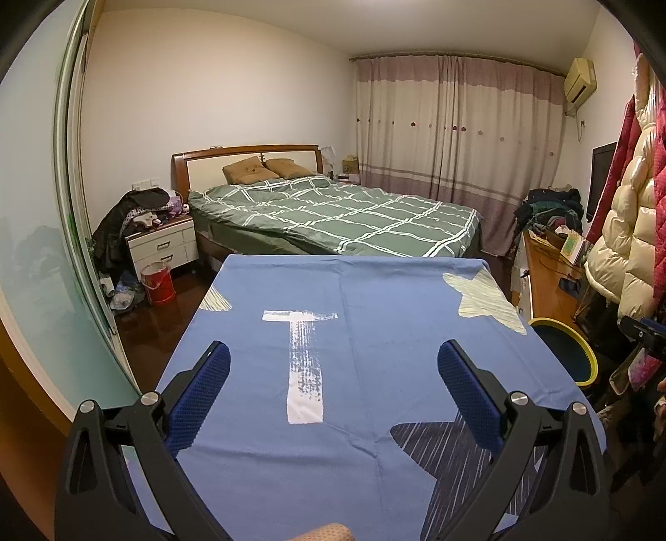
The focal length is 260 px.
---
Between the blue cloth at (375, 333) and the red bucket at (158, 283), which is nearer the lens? blue cloth
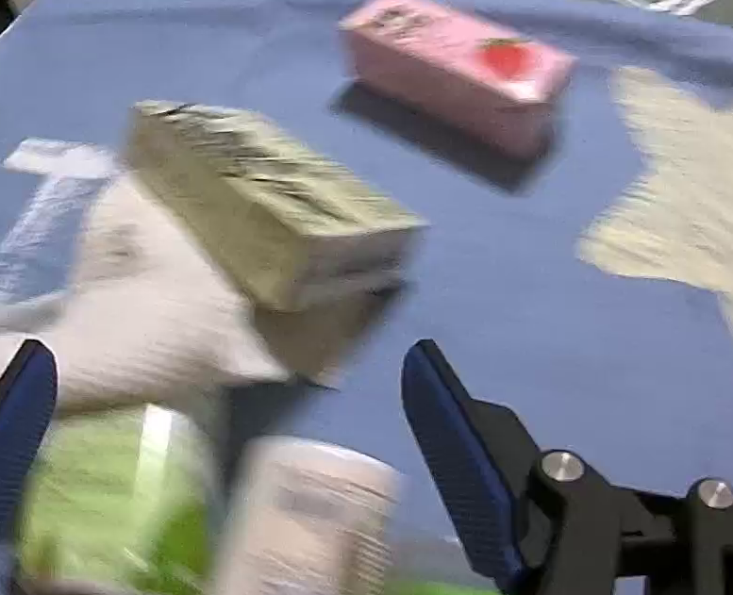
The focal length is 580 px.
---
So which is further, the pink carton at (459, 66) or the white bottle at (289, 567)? pink carton
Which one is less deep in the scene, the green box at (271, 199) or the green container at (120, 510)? green container
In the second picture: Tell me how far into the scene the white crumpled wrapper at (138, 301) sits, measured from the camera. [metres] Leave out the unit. 0.18
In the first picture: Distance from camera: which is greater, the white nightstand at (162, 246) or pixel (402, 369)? white nightstand at (162, 246)
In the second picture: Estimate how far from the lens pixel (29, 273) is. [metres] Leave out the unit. 0.26
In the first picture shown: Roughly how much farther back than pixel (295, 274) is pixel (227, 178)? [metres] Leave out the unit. 1.70
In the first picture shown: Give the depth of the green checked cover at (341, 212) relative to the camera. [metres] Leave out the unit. 1.68
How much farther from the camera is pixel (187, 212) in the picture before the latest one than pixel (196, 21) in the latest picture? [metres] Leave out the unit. 1.52
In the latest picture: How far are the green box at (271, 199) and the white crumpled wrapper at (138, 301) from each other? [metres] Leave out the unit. 0.06
